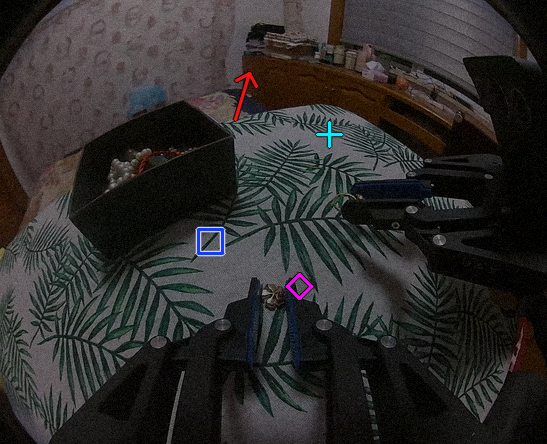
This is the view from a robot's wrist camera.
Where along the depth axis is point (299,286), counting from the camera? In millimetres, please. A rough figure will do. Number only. 134
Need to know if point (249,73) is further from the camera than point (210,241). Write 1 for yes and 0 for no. 1
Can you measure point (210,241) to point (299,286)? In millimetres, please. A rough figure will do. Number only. 72
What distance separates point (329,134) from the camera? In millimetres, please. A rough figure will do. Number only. 262
